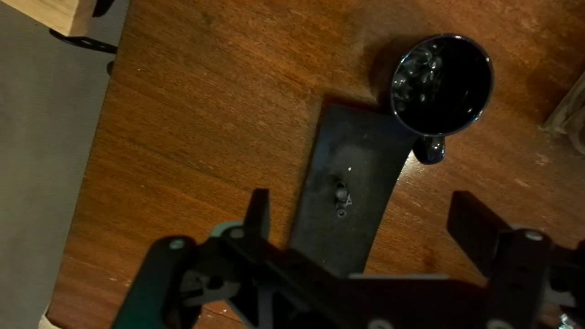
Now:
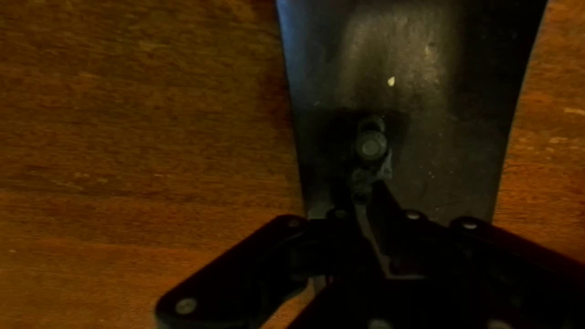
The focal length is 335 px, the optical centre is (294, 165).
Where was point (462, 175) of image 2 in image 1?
[366, 215]
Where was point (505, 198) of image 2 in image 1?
[383, 234]
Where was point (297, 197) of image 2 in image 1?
[294, 204]
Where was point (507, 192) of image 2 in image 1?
[385, 231]
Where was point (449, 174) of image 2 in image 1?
[361, 213]
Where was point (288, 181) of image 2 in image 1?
[293, 195]
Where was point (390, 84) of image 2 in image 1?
[349, 169]
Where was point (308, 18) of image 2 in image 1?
[327, 138]
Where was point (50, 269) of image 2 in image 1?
[155, 202]
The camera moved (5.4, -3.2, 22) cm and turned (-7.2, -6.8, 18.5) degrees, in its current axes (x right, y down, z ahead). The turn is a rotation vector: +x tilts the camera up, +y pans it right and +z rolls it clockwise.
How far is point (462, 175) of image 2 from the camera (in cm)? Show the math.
Same point in image 1: (366, 215)
Lens distortion: small
Without the rotation = (366, 215) rotated by (7.2, 6.8, -18.5) degrees = (414, 142)
Shift in x = 414 − 462 = -48 px
Pixels from centre = 414 − 294 = 120 px
Depth = (focal length × move right − pixels from centre × move ahead) / shift = (335 × 5.4 − 120 × 22) / (-48) = (1809 − 2640) / (-48) = -831 / (-48) = 17.3 cm
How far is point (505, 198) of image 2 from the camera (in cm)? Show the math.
Same point in image 1: (383, 234)
Lens distortion: small
Without the rotation = (383, 234) rotated by (7.2, 6.8, -18.5) degrees = (436, 155)
Shift in x = 436 − 505 = -69 px
Pixels from centre = 436 − 294 = 142 px
Depth = (focal length × move right − pixels from centre × move ahead) / shift = (335 × 5.4 − 142 × 22) / (-69) = (1809 − 3124) / (-69) = -1315 / (-69) = 19.1 cm
